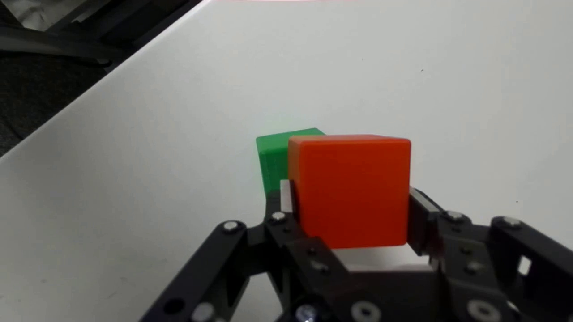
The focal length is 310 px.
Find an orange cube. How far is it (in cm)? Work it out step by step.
Location: (349, 169)
Edge pixels: (296, 191), (408, 191)
Size in pixels = 408 - 296 = 112 px
True size: about 5.3 cm
Depth = focal length * true size / size in pixels = 310 * 5.3 / 112 = 14.7 cm
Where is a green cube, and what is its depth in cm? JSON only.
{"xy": [271, 143], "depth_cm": 20.7}
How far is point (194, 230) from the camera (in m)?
0.252
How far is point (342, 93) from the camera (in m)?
0.236
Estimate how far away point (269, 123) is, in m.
0.236
